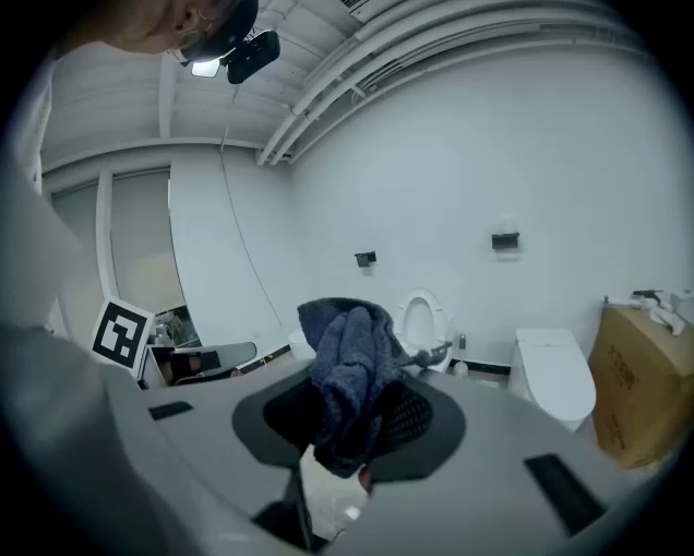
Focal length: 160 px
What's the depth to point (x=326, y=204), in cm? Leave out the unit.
181.2
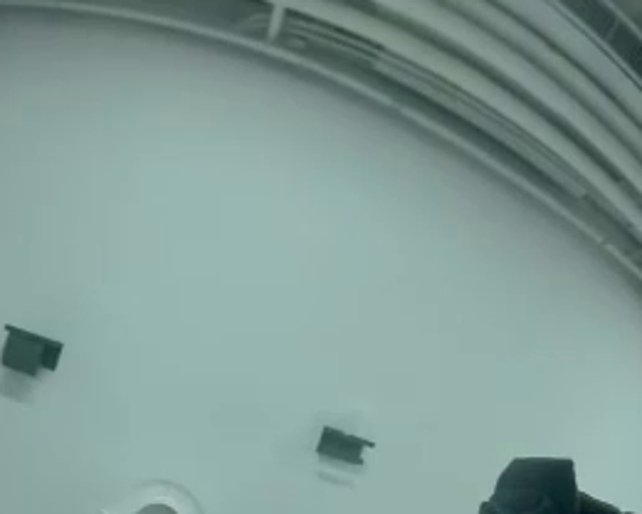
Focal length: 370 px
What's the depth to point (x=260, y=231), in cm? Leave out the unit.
141.4
